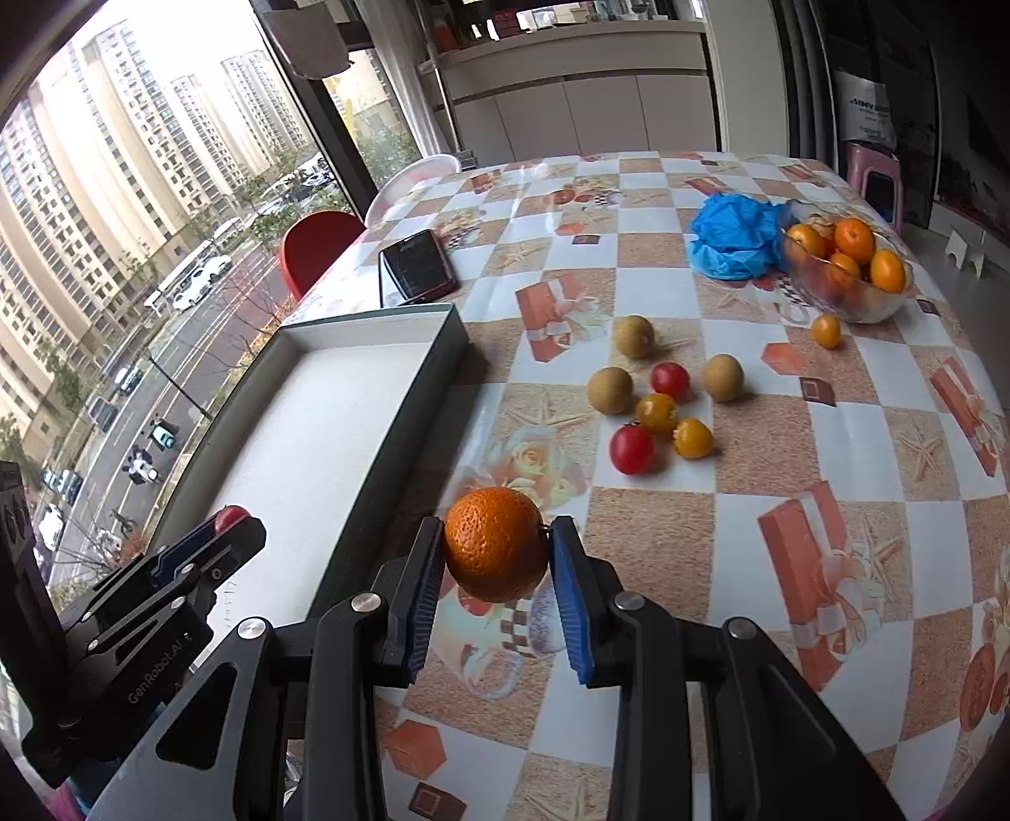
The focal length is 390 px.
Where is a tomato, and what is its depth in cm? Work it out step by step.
Position in the image: (632, 443)
Edge pixels: (619, 471), (642, 427)
Size in the image = √((642 - 619)² + (471 - 427)²) = 50 px
Real size ≈ 2.4 cm
Depth = focal length × real size / size in the image = 390 × 2.4 / 50 = 18.7 cm
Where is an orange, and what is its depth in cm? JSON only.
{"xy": [496, 537], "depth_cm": 10.6}
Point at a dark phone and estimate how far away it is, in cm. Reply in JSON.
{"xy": [415, 261], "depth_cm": 38.4}
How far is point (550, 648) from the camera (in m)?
0.150
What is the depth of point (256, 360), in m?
0.322
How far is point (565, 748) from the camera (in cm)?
11.9
